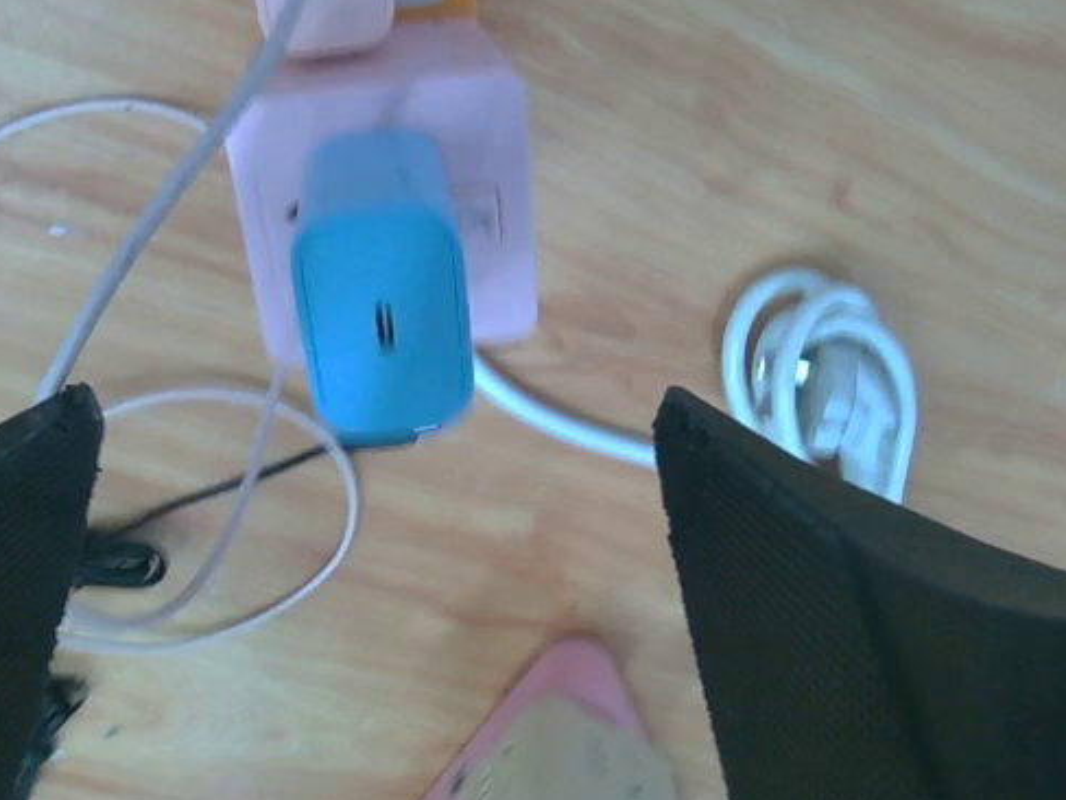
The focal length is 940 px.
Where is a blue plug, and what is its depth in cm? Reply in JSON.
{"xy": [381, 285], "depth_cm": 15.8}
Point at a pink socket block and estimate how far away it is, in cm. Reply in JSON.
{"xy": [433, 84], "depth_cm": 18.2}
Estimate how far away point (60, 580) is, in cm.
13.2
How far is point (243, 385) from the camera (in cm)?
30.5
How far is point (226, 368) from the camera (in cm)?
30.2
